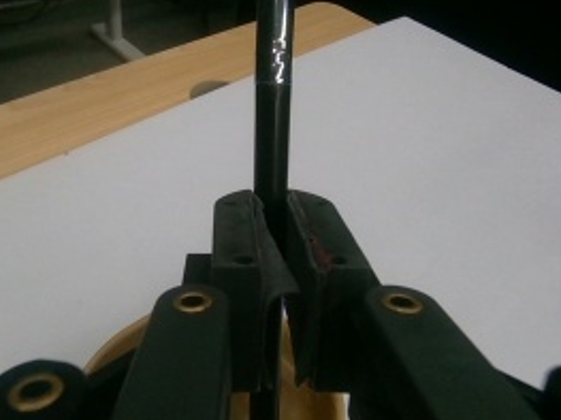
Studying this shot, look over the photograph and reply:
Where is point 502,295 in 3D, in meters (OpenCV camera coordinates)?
(0.121, 0.047, 0.271)

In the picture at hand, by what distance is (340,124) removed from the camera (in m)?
0.354

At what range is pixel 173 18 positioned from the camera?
1832mm

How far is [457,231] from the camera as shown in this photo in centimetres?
29.9

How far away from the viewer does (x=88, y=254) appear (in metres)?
0.232

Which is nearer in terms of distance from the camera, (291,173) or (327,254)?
(327,254)

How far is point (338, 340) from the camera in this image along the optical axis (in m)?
0.081

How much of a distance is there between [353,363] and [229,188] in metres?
0.214

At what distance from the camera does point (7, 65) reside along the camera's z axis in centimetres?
144.2

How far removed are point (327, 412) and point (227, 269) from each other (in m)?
0.061

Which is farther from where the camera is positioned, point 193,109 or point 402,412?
point 193,109

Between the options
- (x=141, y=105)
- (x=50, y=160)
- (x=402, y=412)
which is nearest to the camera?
(x=402, y=412)

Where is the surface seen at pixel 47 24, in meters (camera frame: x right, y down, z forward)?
(-0.882, -0.707, 1.658)

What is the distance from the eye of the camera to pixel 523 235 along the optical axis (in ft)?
1.009

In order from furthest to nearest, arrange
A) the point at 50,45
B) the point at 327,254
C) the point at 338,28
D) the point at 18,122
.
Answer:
the point at 50,45 > the point at 338,28 > the point at 18,122 > the point at 327,254

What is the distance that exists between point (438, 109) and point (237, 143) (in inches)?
6.99

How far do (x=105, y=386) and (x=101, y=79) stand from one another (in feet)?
1.178

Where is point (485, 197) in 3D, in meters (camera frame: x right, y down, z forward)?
(0.135, -0.009, 0.327)

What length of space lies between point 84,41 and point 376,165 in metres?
1.623

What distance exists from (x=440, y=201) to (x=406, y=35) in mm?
236

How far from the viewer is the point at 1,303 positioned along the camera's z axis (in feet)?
0.666

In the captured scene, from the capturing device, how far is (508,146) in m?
0.375

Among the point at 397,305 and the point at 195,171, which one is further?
the point at 195,171
